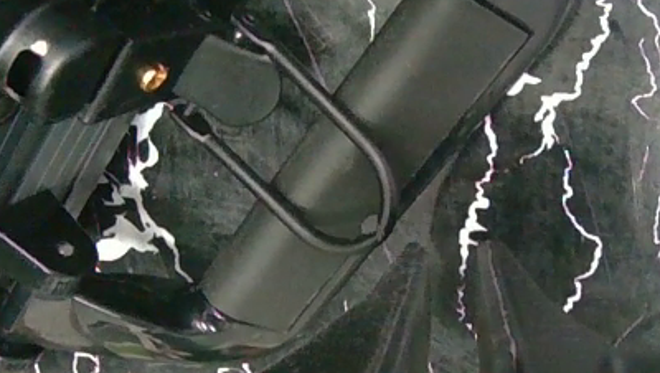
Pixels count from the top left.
**For this photo, is the latch seen at x=76, y=58 or the spot at x=4, y=131 closer to the camera?**
latch seen at x=76, y=58

**For this photo, is the spot at x=509, y=55 or the spot at x=373, y=330 closer to the camera?**
spot at x=373, y=330

**For this photo, is the spot at x=188, y=289 or the spot at x=30, y=53 closer to the camera?**
spot at x=30, y=53

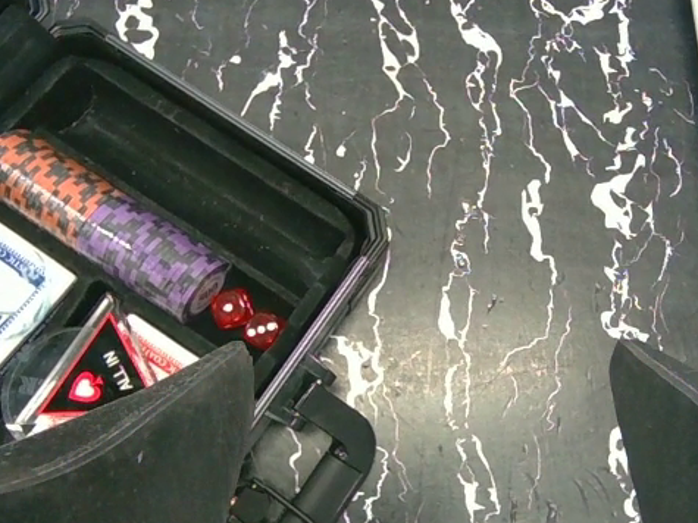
**For this photo, is the spot at x=210, y=437 or the spot at x=96, y=187 closer to the camera?**
spot at x=210, y=437

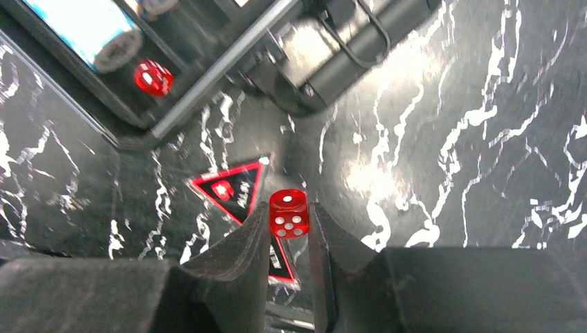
**For this photo, is the small red die seen at x=289, y=214 or the spot at x=481, y=108 closer to the camera?**
small red die seen at x=289, y=214

